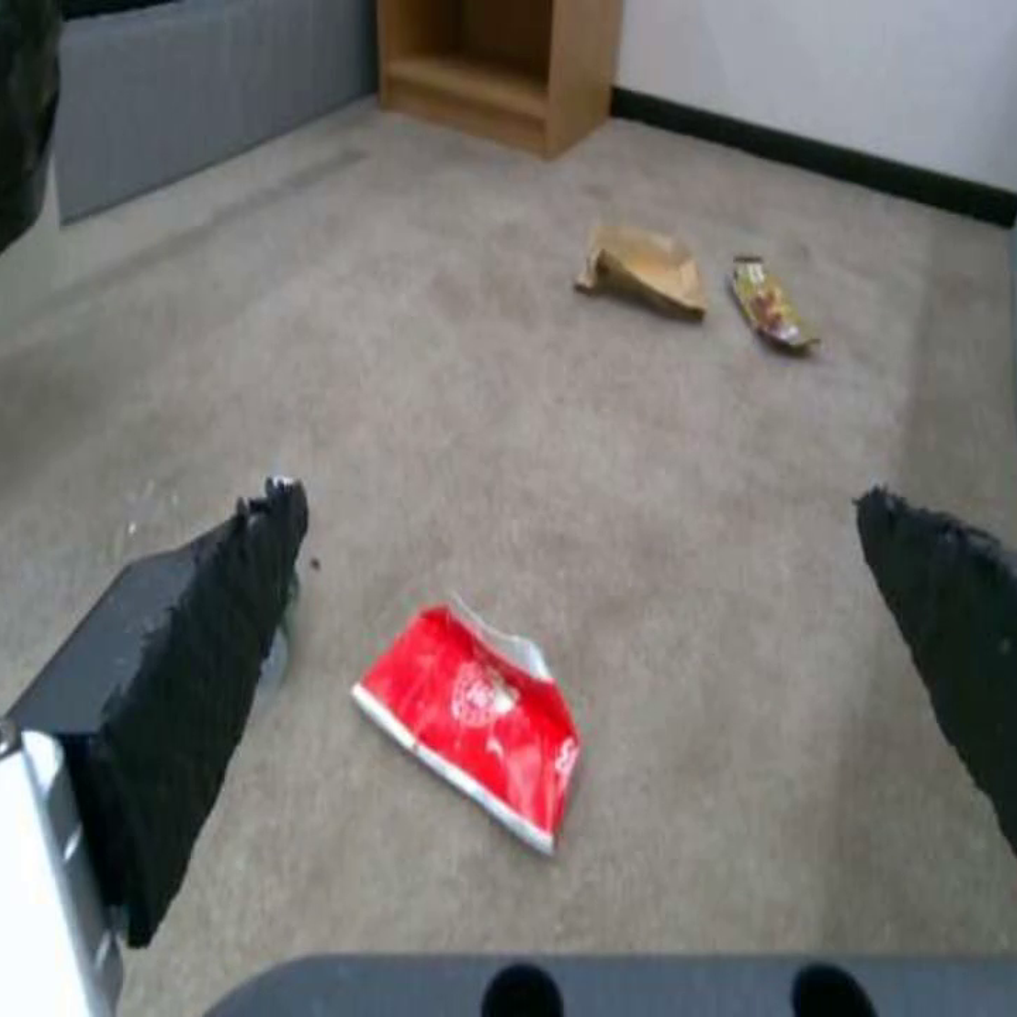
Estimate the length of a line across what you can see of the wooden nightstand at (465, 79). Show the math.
Physical span ≈ 49.5 cm
Edges: (380, 79), (613, 79)
Span in pixels = 613 - 380 = 233 px
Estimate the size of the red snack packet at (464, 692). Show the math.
Physical span ≈ 15.0 cm
Edges: (398, 640), (571, 775)
Span in pixels = √((571 - 398)² + (775 - 640)²) = 219 px
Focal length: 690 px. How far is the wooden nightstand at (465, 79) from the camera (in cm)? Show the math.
Distance from the camera = focal length · physical span / span in pixels = 690 · 49.5 / 233 = 146.6 cm
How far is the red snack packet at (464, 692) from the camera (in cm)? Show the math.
Distance from the camera = focal length · physical span / span in pixels = 690 · 15.0 / 219 = 47.3 cm
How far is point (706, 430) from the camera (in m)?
0.794
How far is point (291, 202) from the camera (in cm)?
109.7
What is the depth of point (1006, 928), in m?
0.456
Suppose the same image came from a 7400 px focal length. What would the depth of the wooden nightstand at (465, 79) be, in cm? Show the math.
Distance from the camera = focal length · physical span / span in pixels = 7400 · 49.5 / 233 = 1572.1 cm
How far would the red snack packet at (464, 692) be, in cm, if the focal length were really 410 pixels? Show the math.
Distance from the camera = focal length · physical span / span in pixels = 410 · 15.0 / 219 = 28.1 cm
